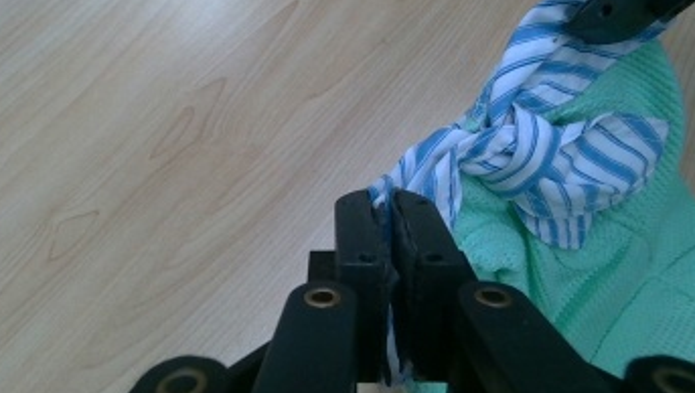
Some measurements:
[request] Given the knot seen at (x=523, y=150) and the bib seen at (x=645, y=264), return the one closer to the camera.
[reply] knot
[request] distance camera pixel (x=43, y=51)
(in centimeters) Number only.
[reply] 25.8
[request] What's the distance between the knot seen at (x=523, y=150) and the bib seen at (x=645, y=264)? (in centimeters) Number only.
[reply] 14.4
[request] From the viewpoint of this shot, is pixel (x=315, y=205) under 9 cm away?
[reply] no
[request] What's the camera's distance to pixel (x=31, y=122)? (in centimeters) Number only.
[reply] 23.7
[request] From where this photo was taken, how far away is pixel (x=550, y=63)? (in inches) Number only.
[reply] 4.6
